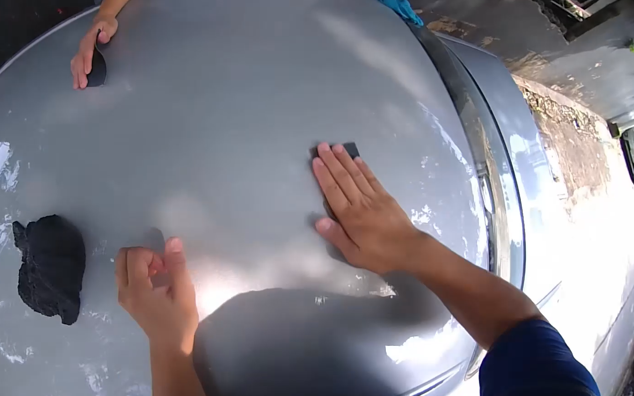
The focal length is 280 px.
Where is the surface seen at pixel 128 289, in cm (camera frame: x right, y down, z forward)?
(-19.1, 9.0, 22.8)

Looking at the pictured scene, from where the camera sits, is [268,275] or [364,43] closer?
[268,275]

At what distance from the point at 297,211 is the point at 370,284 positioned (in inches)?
5.59

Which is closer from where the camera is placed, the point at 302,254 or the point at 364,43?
the point at 302,254

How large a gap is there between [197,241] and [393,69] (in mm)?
427

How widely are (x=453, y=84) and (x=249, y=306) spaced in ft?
3.102

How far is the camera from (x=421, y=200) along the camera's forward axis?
44.4cm

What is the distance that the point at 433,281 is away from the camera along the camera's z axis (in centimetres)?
31.2

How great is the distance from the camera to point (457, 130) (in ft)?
1.602

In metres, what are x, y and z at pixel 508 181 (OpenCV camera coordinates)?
(0.706, -0.078, 0.860)

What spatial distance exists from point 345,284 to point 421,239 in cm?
11.4

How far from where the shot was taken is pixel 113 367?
1296 mm

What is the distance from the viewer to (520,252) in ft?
2.724

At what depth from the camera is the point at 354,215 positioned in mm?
346

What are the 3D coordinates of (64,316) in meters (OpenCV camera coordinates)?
(-0.356, 0.161, 0.251)

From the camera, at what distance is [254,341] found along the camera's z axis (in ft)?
1.026

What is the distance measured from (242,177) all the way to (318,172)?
0.326ft

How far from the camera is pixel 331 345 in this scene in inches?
13.22

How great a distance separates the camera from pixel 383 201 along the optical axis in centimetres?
35.7

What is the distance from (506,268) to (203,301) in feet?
3.086
